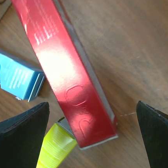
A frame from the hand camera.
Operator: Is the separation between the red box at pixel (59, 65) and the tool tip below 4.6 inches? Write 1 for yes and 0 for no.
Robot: 1
